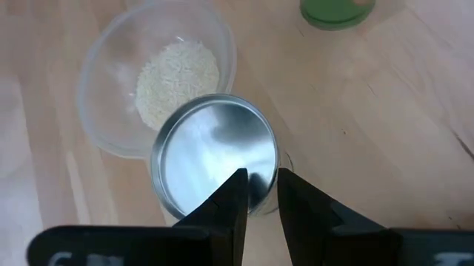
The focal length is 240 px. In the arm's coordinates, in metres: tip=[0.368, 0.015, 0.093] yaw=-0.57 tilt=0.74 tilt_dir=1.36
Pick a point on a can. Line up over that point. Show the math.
Can: at (216, 140)
Going straight down, the gripper lands at: (289, 195)
Offset right in the image ≈ -0.023 m
Offset up in the image ≈ 0.021 m
Image right, in the arm's axes = (cos(yaw), sin(yaw)) = (cos(-0.57), sin(-0.57)) = (0.842, -0.540)
Image up, in the arm's axes = (-sin(yaw), cos(yaw)) = (0.540, 0.842)
Move = offset right × image right + offset up × image up = -0.023 × (0.842, -0.540) + 0.021 × (0.540, 0.842) = (-0.008, 0.030) m
Goal = tip + move = (0.368, 0.015) + (-0.008, 0.030) = (0.360, 0.045) m
Length of the move = √((-0.008)² + 0.030²) = 0.031 m
Lined up before moving (within 0.02 m)? 0.031 ≥ 0.02, so no
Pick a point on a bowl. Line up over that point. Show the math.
Bowl: at (165, 22)
Going straight down, the gripper lands at: (289, 195)
Offset right in the image ≈ -0.105 m
Offset up in the image ≈ 0.169 m
Image right, in the arm's axes = (cos(yaw), sin(yaw)) = (cos(-0.57), sin(-0.57)) = (0.842, -0.540)
Image up, in the arm's axes = (-sin(yaw), cos(yaw)) = (0.540, 0.842)
Move = offset right × image right + offset up × image up = -0.105 × (0.842, -0.540) + 0.169 × (0.540, 0.842) = (0.003, 0.199) m
Goal = tip + move = (0.368, 0.015) + (0.003, 0.199) = (0.371, 0.214) m
Length of the move = √(0.003² + 0.199²) = 0.199 m
Lined up before moving (within 0.02 m)? 0.199 ≥ 0.02, so no
